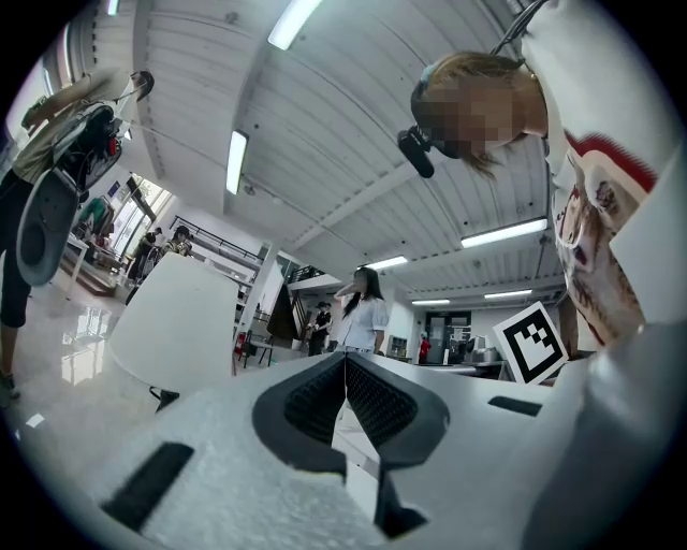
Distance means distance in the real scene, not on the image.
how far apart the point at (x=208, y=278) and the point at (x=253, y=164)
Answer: 2790 mm
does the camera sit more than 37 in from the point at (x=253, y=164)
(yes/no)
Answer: yes
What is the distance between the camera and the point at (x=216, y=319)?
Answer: 197 mm
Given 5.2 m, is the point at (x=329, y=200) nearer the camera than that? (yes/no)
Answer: yes
